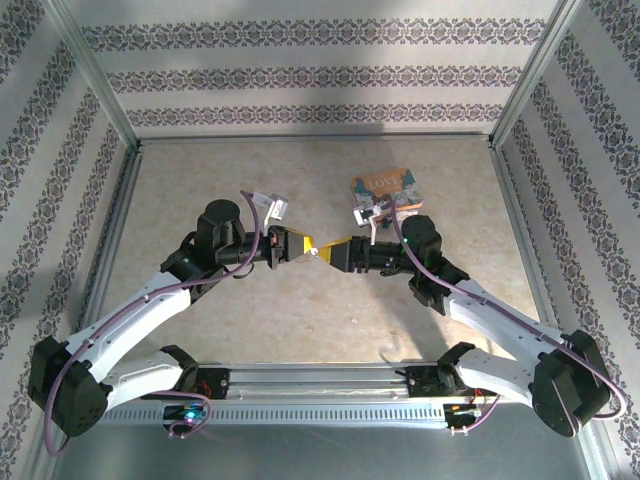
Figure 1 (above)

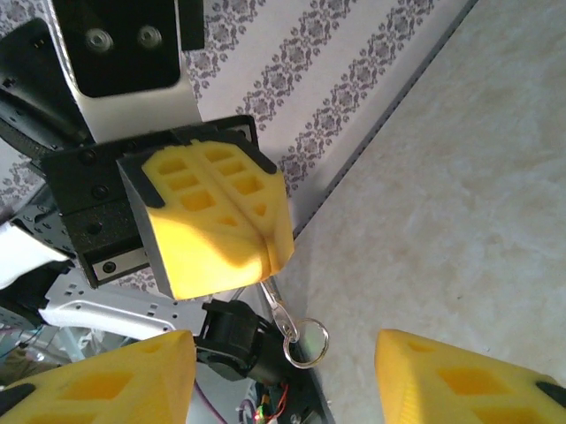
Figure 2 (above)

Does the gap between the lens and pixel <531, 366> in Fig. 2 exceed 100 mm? yep
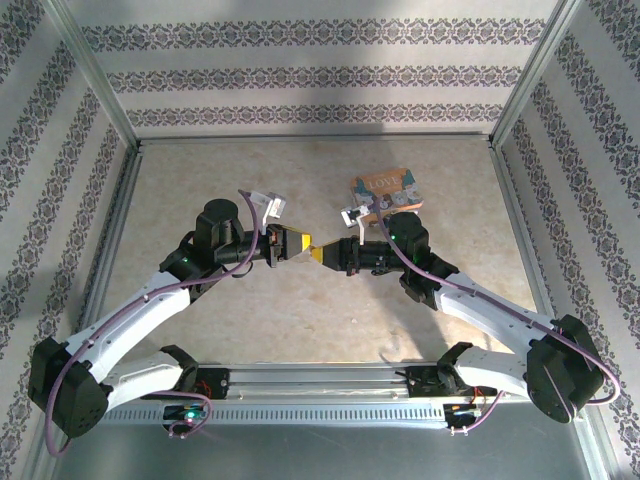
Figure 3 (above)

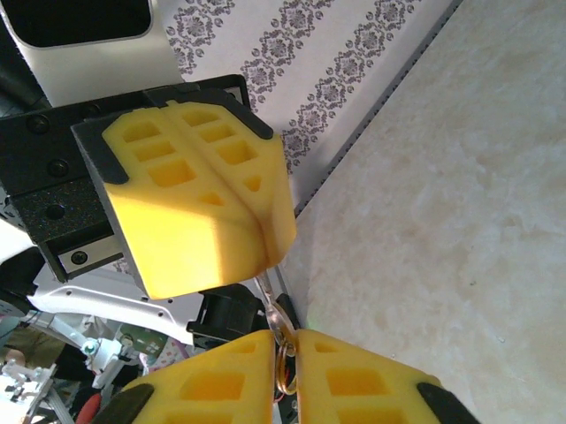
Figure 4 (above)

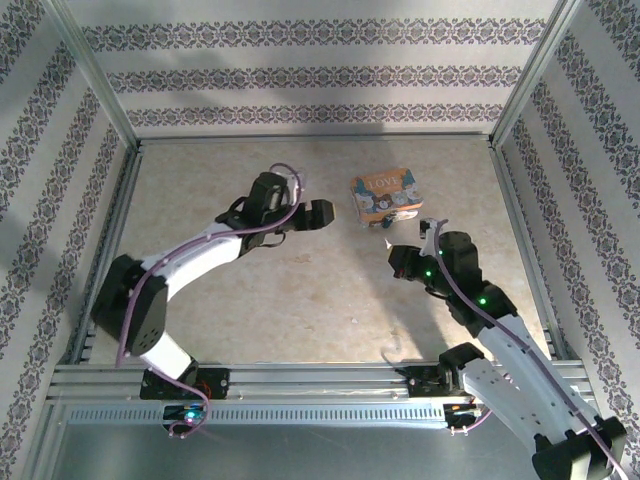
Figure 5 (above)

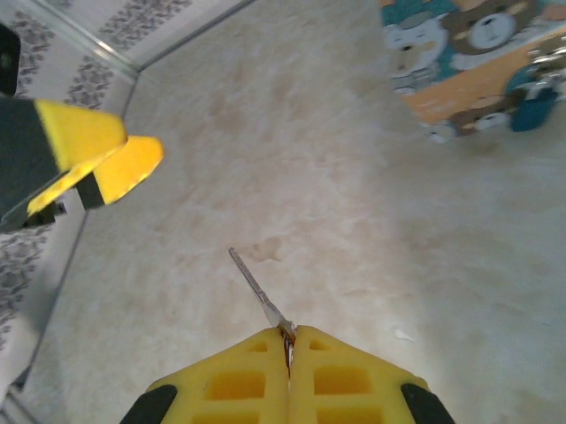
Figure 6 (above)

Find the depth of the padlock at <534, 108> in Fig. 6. It's 226 mm away.
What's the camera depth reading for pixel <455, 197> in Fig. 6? 263 mm from the camera.
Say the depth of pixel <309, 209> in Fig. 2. Looks like 783 mm.
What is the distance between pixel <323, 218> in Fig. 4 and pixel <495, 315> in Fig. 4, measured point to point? Best guess: 343 mm.
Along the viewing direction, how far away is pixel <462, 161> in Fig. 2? Approximately 448 mm.
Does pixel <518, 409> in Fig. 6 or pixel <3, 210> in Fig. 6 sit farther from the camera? Pixel <518, 409> in Fig. 6, by depth.
